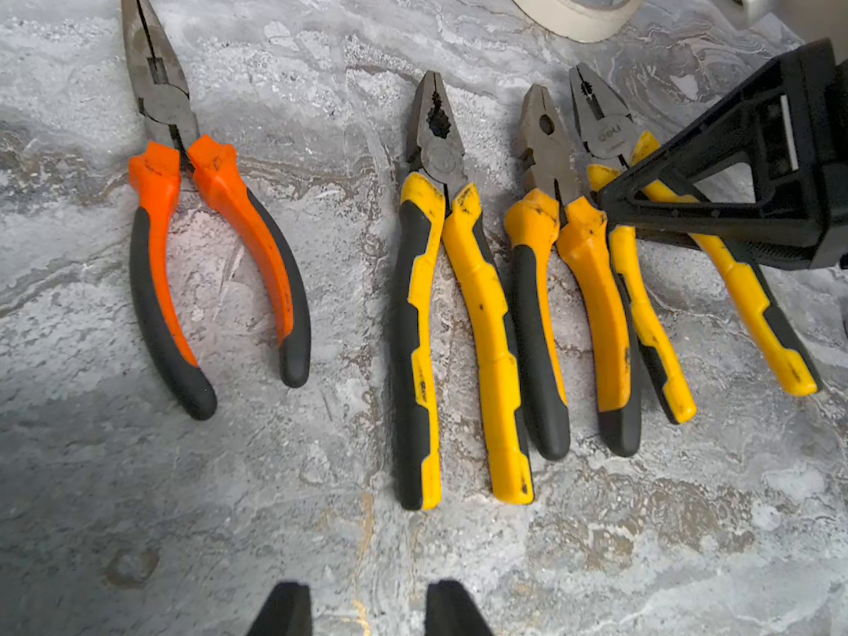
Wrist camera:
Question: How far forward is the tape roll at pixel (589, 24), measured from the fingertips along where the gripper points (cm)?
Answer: Around 25.5 cm forward.

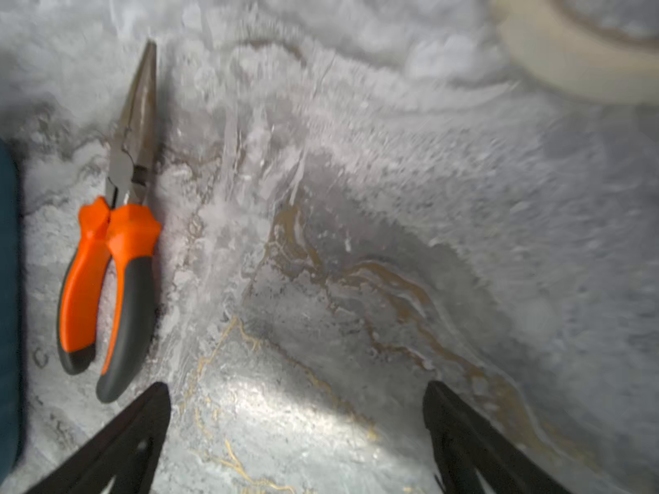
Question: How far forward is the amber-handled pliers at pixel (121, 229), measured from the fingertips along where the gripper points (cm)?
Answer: Around 5.4 cm forward.

